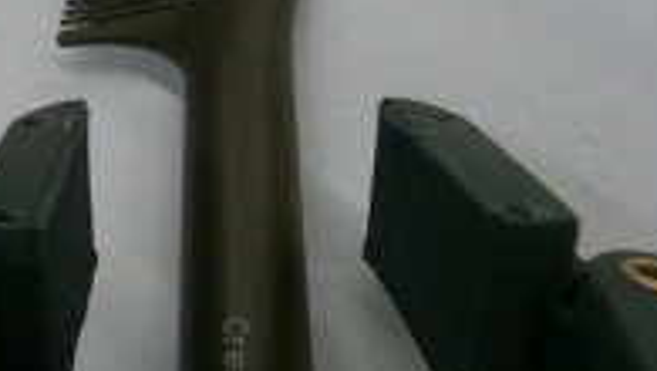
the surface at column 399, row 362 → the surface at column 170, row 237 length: 1.6 inches
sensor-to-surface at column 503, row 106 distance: 5.1 inches
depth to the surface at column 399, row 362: 4.4 inches
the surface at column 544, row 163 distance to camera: 4.9 inches
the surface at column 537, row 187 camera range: 3.2 inches
